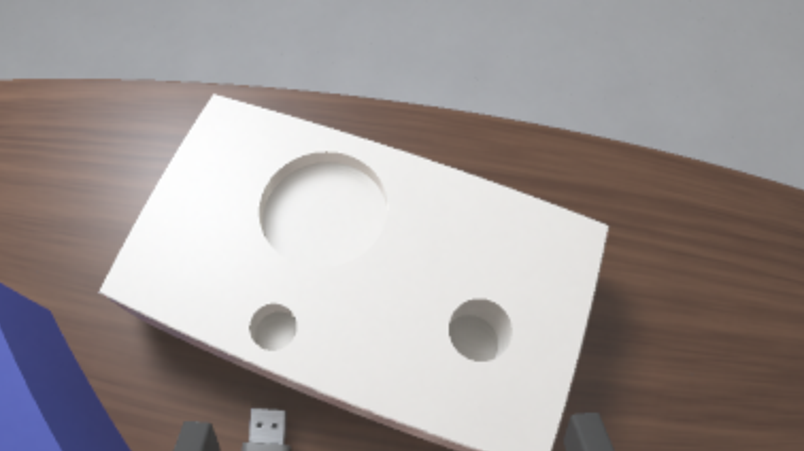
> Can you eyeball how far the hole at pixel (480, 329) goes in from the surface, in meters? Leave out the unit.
0.020
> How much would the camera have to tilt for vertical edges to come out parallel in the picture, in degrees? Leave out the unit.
65
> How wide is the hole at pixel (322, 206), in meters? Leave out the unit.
0.043
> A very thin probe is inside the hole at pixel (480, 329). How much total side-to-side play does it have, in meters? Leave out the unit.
0.020
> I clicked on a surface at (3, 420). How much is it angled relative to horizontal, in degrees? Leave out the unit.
0
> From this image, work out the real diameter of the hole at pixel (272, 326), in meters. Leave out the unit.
0.015
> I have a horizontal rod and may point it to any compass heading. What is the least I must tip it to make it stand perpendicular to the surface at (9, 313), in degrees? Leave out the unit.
0
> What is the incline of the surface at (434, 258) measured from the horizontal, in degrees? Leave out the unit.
0
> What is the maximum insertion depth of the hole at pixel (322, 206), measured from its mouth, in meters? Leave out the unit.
0.007
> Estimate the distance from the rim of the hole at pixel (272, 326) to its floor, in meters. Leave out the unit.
0.009
